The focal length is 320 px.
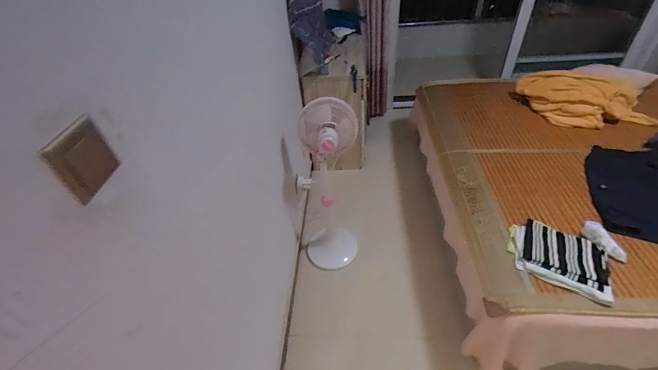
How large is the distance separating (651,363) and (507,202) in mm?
711

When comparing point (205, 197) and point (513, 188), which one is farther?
point (513, 188)

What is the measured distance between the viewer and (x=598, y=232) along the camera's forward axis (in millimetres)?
1193

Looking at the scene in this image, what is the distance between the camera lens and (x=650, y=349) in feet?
3.713

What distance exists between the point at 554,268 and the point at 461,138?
104.4cm

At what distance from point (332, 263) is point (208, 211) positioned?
3.140 ft

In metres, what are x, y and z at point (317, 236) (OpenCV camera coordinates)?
(-0.069, 0.321, 2.004)

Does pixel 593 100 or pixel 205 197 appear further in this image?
pixel 593 100

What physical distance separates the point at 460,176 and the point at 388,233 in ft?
1.558

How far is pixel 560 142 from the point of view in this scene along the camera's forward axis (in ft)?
5.846

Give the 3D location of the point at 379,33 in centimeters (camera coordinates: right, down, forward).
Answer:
(40.1, -119.5, 253.9)

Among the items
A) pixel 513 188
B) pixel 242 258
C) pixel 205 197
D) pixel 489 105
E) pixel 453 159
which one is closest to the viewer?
pixel 205 197

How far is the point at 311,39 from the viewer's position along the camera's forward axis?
2.009 metres

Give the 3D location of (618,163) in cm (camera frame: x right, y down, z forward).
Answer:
(135.3, -10.3, 150.7)

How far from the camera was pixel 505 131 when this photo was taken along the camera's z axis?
1.957 meters

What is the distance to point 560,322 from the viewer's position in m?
1.059

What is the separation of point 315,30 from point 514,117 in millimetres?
1340

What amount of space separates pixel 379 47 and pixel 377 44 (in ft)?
0.099

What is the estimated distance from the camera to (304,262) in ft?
6.506

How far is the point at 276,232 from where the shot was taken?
4.903 feet

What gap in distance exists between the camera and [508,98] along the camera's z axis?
202.3 centimetres

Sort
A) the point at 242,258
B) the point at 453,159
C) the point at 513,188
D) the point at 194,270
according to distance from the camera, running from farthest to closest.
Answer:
the point at 453,159 → the point at 513,188 → the point at 242,258 → the point at 194,270

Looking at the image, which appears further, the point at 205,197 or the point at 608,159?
the point at 608,159
